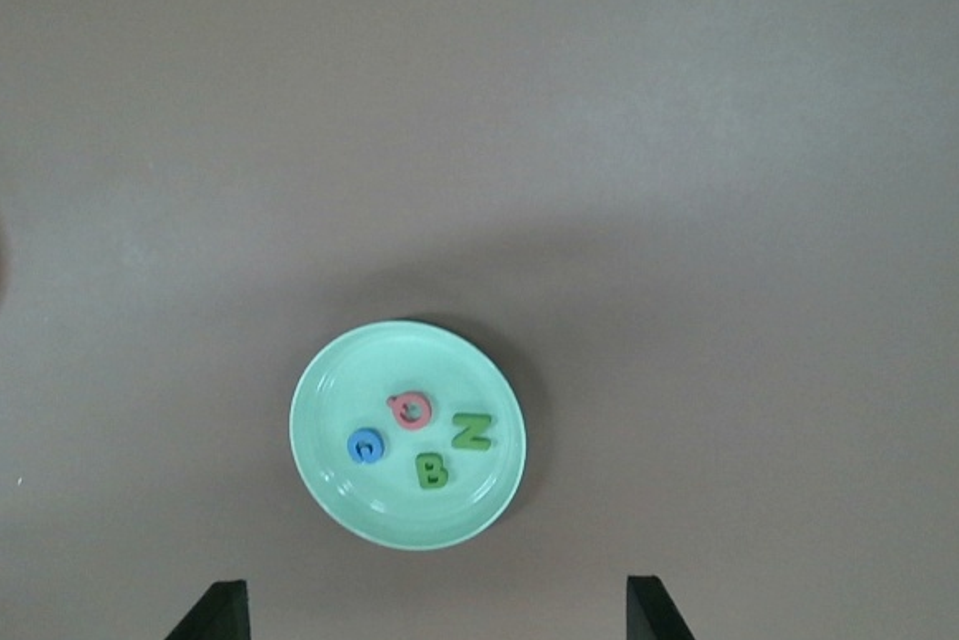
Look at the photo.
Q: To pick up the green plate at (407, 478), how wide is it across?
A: 19.8 cm
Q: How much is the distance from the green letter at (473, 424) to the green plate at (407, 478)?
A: 8.1 cm
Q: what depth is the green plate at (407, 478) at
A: 55.6 cm
